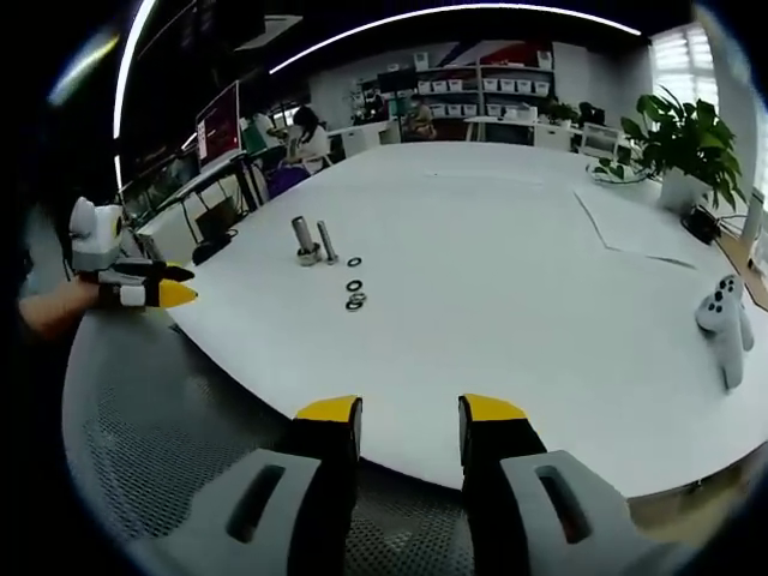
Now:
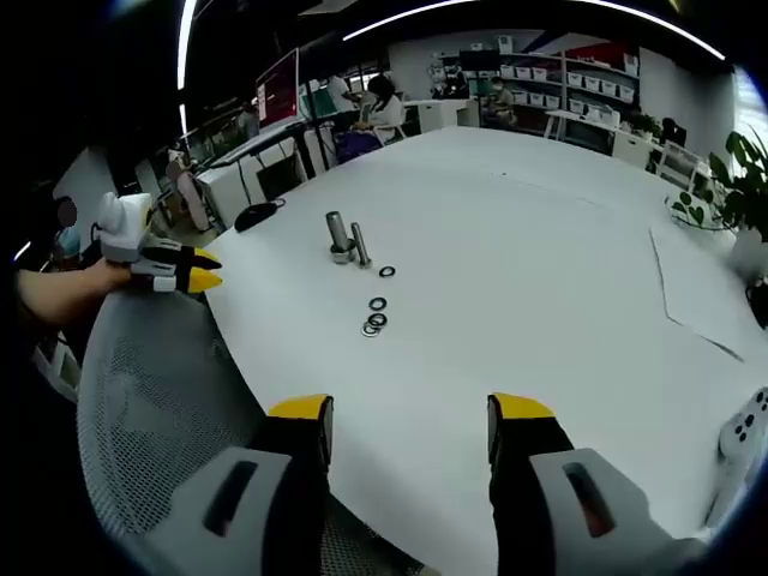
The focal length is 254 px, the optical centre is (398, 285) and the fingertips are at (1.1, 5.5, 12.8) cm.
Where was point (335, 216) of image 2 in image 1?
[300, 220]
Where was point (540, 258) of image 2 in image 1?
[484, 228]
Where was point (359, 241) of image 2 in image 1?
[325, 238]
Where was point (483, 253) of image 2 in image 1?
[434, 234]
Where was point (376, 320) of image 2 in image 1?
[356, 298]
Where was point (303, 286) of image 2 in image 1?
[277, 289]
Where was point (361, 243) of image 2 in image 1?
[328, 239]
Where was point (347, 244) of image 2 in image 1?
[312, 246]
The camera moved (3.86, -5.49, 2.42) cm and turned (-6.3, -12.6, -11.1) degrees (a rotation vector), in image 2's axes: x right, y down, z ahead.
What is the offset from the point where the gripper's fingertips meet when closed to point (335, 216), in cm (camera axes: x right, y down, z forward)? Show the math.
Same point in image 1: (300, 220)
Lens distortion: too large to triangulate
Depth: about 29.2 cm
Right of the camera: about -7.6 cm
Down from the camera: about -8.4 cm
From the fingertips = (right, down, depth) - fingertips = (-7.6, -8.4, 29.2) - (1.1, 5.5, 12.8) = (-8.7, -13.9, 16.4) cm
Between the fingers? no
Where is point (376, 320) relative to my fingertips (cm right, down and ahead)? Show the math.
Same point in image 1: (356, 298)
Lens distortion: small
Without the rotation = (356, 298) rotated by (6.3, 12.6, 11.1) degrees = (413, 267)
Parallax in y = 267 - 320 = -53 px
Pixels from centre = 267 - 285 = -18 px
Depth = (focal length * move down - pixels from centre * move ahead) / parallax = (254 * (-5.49) - (-18) * 2.42) / (-53) = (-1394.46 - (-43.56)) / (-53) = -1350.9 / (-53) = 25.5 cm
Right of the camera = (x - centre x) * depth / focal length = (376 - 398) * 25.5 / 254 = -2.2 cm
Down from the camera = (y - centre y) * depth / focal length = (320 - 285) * 25.5 / 254 = 3.5 cm
From the fingertips = (right, down, depth) - fingertips = (-2.2, 3.5, 25.5) - (1.1, 5.5, 12.8) = (-3.3, -2.0, 12.7) cm
Between the fingers? no
